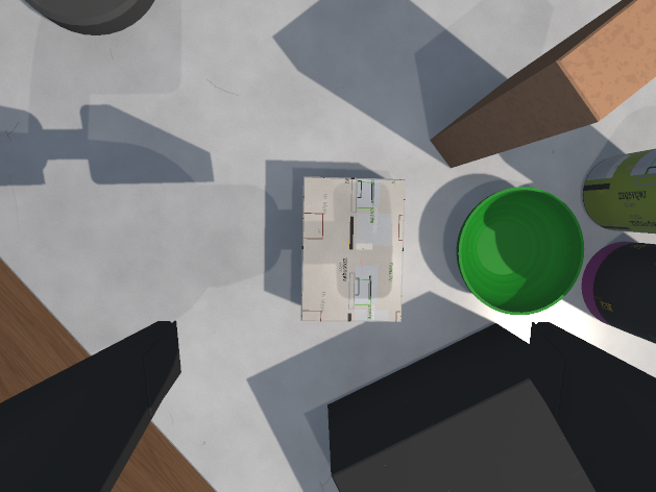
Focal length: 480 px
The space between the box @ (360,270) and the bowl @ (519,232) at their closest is 4 cm.
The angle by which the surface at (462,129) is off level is 90°.
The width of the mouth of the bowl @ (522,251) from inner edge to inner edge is 8 cm.
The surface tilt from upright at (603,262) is 1°.
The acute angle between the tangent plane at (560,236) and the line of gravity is 33°.
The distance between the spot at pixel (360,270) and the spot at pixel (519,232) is 12 cm.
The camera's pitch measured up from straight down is 4°.
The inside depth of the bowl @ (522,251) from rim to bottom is 3 cm.
